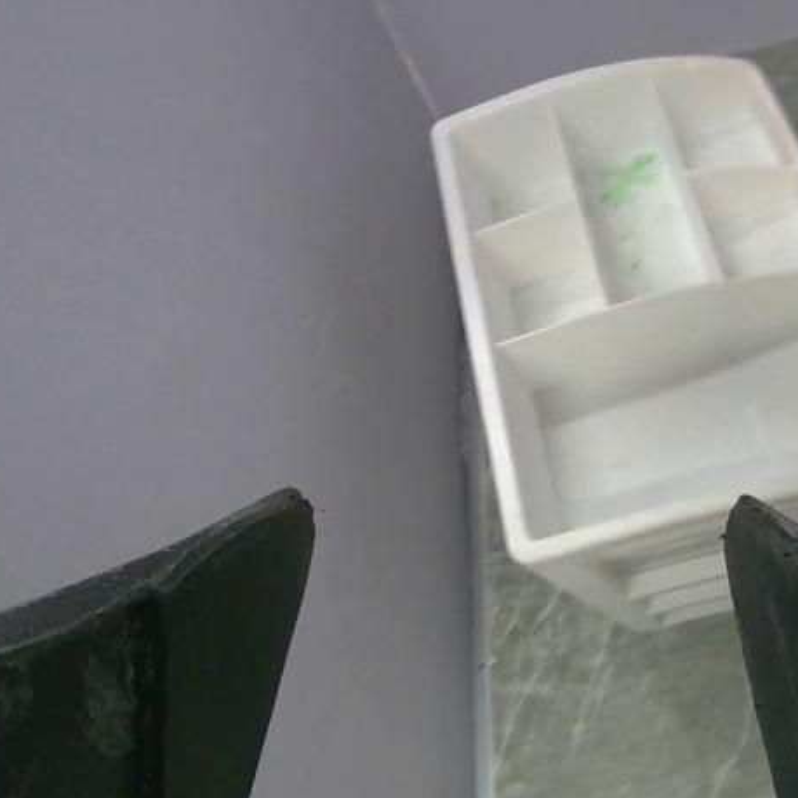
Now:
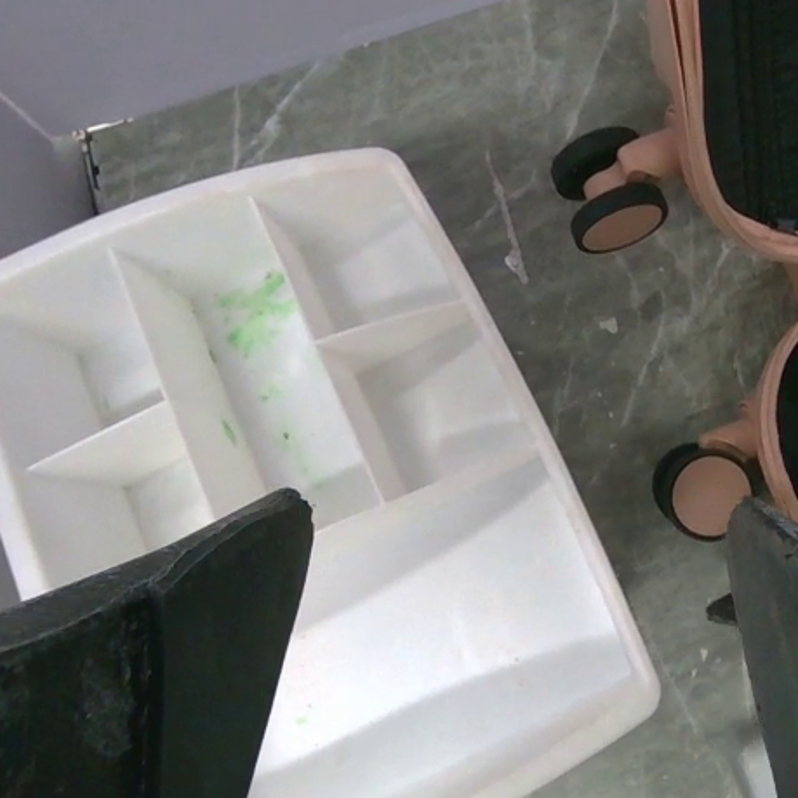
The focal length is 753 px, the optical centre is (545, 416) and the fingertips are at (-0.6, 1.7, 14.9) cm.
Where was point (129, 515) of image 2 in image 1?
[512, 310]
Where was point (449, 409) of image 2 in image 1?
[769, 257]
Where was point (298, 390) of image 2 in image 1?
[650, 233]
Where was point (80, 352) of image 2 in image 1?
[499, 196]
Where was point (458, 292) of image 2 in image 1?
[790, 162]
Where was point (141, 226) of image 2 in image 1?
[575, 89]
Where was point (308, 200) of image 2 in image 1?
[688, 92]
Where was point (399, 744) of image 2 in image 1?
[691, 493]
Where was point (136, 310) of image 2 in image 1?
[562, 144]
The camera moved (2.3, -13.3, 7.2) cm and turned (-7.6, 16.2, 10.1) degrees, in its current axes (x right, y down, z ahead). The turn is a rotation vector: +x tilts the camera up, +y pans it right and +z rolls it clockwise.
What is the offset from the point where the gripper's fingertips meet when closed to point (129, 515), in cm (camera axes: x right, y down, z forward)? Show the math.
Match in image 1: (512, 310)
Lens distortion: small
Corrected for the turn = (512, 310) rotated by (7.6, -16.2, -10.1) degrees = (257, 224)
Disparity in y = 224 - 515 = -291 px
Pixels from centre = 224 - 416 = -192 px
Depth = (focal length · move down - pixels from centre · move ahead) / disparity = (753 · (-13.3) - (-192) · 7.2) / (-291) = (-10014.9 - (-1382.4)) / (-291) = -8632.5 / (-291) = 29.7 cm
Right of the camera = (x - centre x) · depth / focal length = (129 - 545) · 29.7 / 753 = -16.4 cm
Down from the camera = (y - centre y) · depth / focal length = (515 - 416) · 29.7 / 753 = 3.9 cm
Offset = (right, down, depth) - fingertips = (-16.4, 3.9, 29.7) - (-0.6, 1.7, 14.9) = (-15.8, 2.2, 14.8) cm
Between the fingers? no
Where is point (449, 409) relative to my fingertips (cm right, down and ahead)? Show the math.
Match in image 1: (769, 257)
Lens distortion: small
Corrected for the turn = (769, 257) rotated by (7.6, -16.2, -10.1) degrees = (515, 138)
Disparity in y = 138 - 409 = -271 px
Pixels from centre = 138 - 416 = -278 px
Depth = (focal length · move down - pixels from centre · move ahead) / disparity = (753 · (-13.3) - (-278) · 7.2) / (-271) = (-10014.9 - (-2001.6)) / (-271) = -8013.3 / (-271) = 29.6 cm
Right of the camera = (x - centre x) · depth / focal length = (449 - 545) · 29.6 / 753 = -3.8 cm
Down from the camera = (y - centre y) · depth / focal length = (409 - 416) · 29.6 / 753 = -0.3 cm
Offset = (right, down, depth) - fingertips = (-3.8, -0.3, 29.6) - (-0.6, 1.7, 14.9) = (-3.2, -2.0, 14.7) cm
Between the fingers? no
